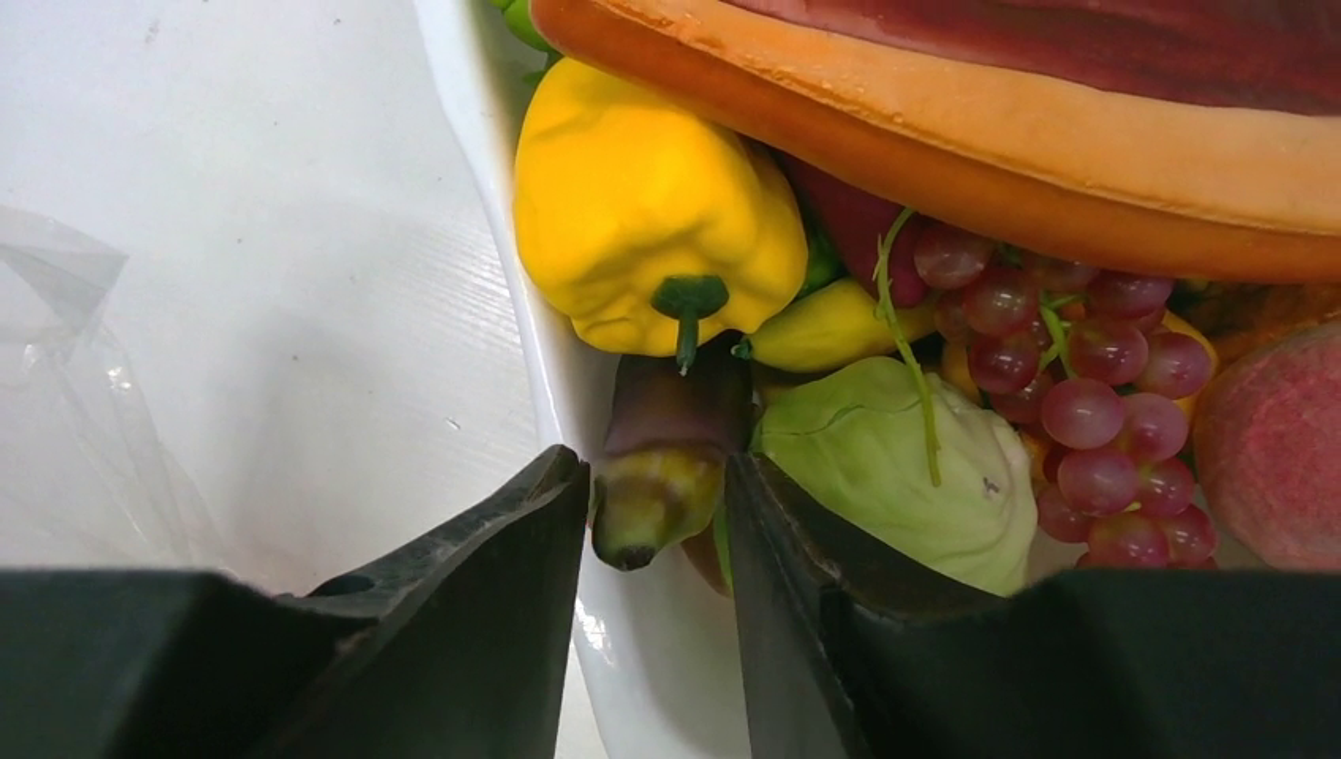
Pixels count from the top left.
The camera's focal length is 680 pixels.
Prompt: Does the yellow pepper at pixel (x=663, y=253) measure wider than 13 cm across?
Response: No.

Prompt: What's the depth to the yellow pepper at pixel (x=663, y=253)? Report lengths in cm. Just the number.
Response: 17.0

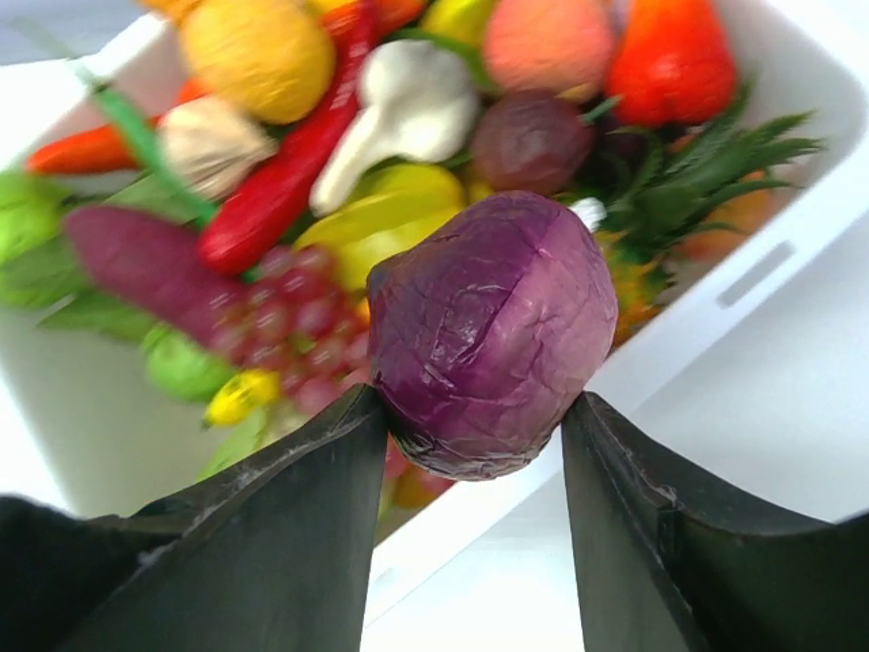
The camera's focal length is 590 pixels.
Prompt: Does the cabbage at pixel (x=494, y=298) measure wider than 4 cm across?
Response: Yes.

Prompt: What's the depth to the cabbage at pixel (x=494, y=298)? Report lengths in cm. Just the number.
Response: 11.7

